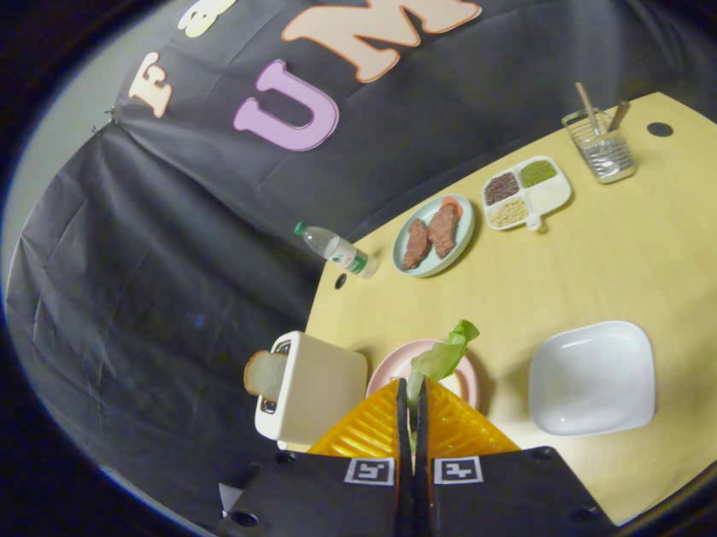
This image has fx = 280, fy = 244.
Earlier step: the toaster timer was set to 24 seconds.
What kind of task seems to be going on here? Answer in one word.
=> Cooking
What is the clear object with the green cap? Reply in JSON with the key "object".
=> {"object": "plastic bottle"}
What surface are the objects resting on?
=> A light yellow wooden-looking table
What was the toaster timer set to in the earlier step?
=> 24 seconds
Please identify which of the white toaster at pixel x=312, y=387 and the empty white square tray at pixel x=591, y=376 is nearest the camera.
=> the empty white square tray
